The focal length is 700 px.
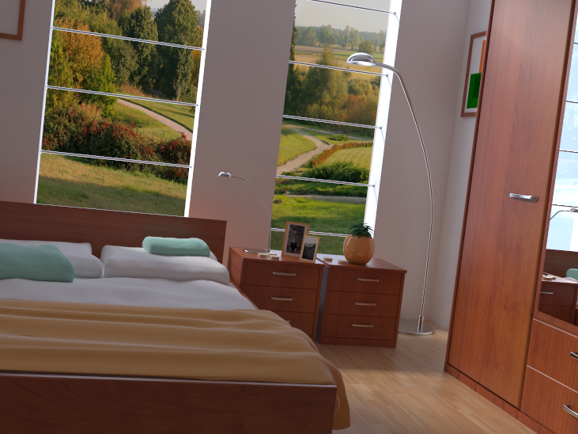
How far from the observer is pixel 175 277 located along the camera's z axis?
336cm

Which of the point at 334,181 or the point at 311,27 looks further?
the point at 311,27

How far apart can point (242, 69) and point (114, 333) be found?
2289 millimetres

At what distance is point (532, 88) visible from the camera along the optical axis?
302 cm

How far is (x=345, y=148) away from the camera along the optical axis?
248 inches

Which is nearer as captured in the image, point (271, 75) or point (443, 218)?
point (271, 75)

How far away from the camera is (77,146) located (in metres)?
5.93

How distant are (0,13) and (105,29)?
2.18 metres

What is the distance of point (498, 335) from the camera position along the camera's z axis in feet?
10.2

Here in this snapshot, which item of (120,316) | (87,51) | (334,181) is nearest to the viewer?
(120,316)

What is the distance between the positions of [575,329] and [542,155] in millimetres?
712

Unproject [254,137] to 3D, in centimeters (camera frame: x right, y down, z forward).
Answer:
(-21, -48, 423)

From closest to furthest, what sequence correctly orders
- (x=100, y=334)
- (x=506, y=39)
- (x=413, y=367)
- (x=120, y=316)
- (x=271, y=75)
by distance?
(x=100, y=334)
(x=120, y=316)
(x=506, y=39)
(x=413, y=367)
(x=271, y=75)

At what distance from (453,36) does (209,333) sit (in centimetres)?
294

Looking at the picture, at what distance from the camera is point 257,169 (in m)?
4.26

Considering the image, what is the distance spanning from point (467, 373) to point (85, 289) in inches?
70.2

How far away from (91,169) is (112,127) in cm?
40

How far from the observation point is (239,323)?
2539mm

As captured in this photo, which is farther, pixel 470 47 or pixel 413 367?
pixel 470 47

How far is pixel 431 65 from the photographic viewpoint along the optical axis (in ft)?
14.7

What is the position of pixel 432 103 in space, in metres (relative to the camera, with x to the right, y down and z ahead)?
(0.92, -0.73, 4.52)

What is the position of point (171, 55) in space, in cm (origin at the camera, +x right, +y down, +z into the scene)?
(-103, -141, 607)

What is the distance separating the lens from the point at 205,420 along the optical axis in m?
2.03
